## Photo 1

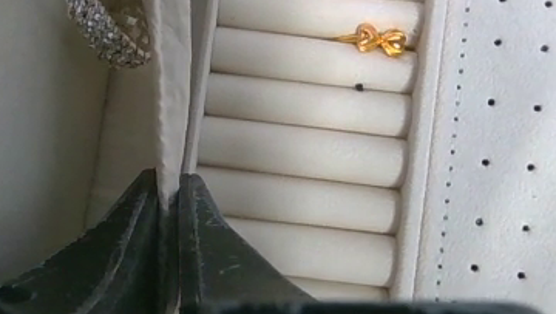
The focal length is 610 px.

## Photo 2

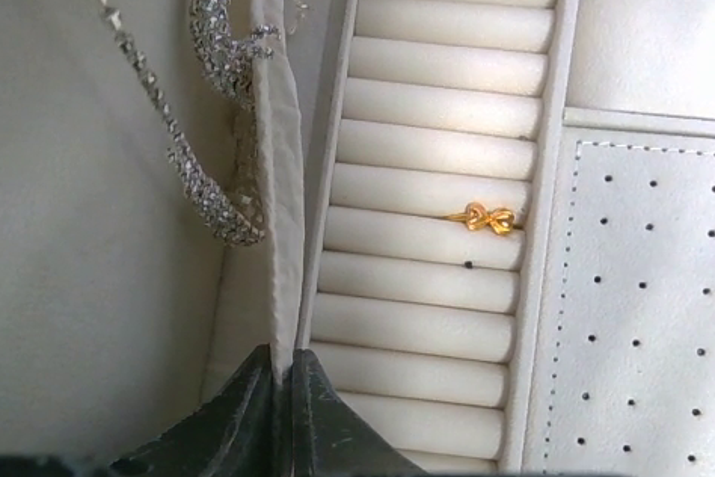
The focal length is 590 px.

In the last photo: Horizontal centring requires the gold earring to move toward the left.
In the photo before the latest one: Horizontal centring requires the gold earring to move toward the left.
